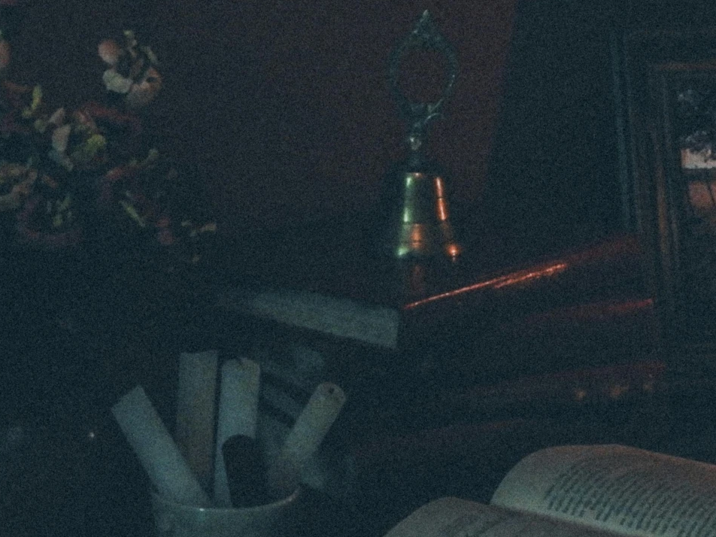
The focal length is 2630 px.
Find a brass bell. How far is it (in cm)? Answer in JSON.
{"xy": [416, 169], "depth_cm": 141.0}
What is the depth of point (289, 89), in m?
1.525
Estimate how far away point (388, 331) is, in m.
1.306
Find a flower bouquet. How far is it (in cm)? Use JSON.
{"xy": [4, 216], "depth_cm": 125.7}
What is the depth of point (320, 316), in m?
1.333
